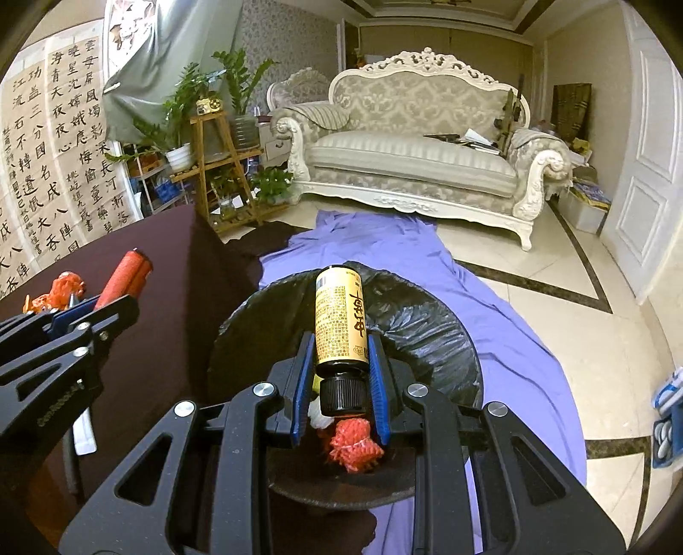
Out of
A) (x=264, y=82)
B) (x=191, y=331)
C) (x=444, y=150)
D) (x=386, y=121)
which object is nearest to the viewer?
(x=191, y=331)

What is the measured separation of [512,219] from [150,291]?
5.242ft

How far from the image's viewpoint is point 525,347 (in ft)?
2.667

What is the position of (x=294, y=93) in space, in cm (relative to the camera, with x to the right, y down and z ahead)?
(-60.7, -228.7, 268.3)

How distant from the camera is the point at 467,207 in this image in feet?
4.414

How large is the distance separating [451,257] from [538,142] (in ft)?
2.758

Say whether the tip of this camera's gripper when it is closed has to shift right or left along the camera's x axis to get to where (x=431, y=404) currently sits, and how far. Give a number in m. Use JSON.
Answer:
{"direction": "right", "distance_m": 0.026}

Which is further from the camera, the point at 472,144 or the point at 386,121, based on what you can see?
the point at 386,121

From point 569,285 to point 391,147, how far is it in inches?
50.64

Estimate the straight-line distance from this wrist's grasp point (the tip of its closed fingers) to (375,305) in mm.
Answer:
205

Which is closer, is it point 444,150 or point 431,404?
point 431,404

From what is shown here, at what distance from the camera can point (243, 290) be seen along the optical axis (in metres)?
0.441

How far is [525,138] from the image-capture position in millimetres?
1078

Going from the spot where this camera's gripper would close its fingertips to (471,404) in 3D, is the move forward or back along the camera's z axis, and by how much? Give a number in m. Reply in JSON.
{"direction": "forward", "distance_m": 0.065}

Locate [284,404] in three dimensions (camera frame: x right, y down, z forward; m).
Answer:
(-0.018, 0.040, 0.073)

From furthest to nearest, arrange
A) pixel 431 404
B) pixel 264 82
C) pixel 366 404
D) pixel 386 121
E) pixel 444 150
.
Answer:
pixel 264 82 > pixel 386 121 > pixel 444 150 > pixel 366 404 > pixel 431 404

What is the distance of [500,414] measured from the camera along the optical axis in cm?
6.1

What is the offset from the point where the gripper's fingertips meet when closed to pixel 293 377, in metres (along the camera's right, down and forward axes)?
(-0.018, -0.001, -0.043)

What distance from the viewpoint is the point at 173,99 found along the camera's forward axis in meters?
0.952

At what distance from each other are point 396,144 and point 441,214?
476 mm

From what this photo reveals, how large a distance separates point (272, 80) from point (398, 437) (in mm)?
3643

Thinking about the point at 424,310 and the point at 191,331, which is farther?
the point at 424,310

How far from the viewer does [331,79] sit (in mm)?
3539

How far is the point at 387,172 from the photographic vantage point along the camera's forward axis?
1415 millimetres

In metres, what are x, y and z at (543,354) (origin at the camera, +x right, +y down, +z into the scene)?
(0.776, 0.305, 0.772)

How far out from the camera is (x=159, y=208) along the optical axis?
1.310 metres

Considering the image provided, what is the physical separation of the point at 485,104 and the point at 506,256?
1149mm
